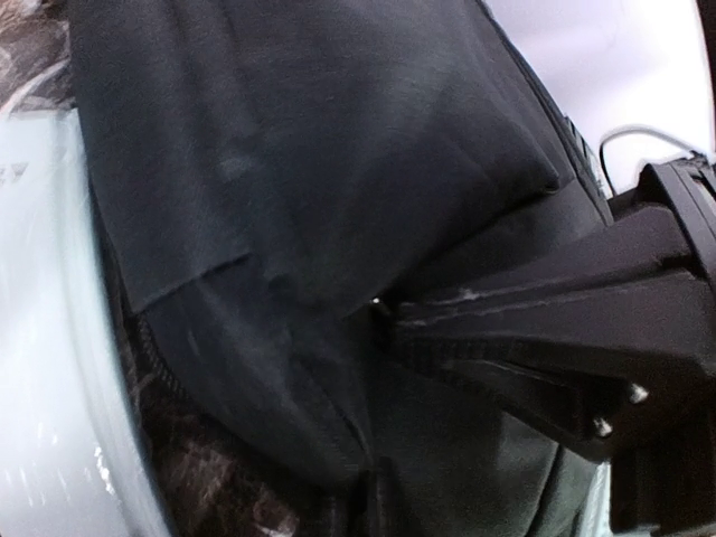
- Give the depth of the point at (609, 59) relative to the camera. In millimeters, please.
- 384 millimeters.
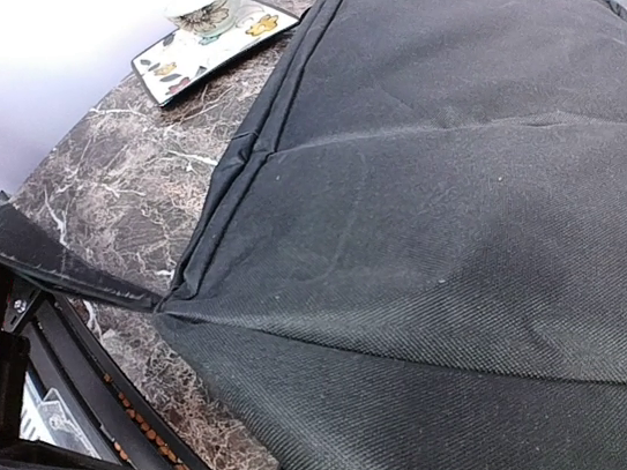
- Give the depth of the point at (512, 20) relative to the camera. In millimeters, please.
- 187 millimeters.
